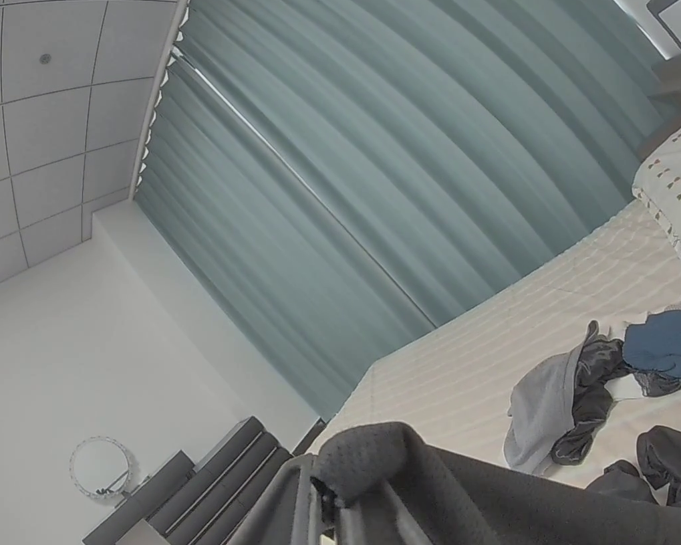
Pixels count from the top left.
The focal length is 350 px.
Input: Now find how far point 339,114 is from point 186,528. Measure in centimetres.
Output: Around 288 centimeters, point to point.
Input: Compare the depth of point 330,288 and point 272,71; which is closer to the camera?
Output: Point 272,71, I think.
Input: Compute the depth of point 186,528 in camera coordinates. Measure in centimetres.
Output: Approximately 196 centimeters.
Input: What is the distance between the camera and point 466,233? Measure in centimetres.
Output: Point 466,233 sits about 167 centimeters away.
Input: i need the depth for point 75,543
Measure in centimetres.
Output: Its depth is about 174 centimeters.
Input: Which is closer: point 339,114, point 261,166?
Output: Point 339,114 is the nearer one.
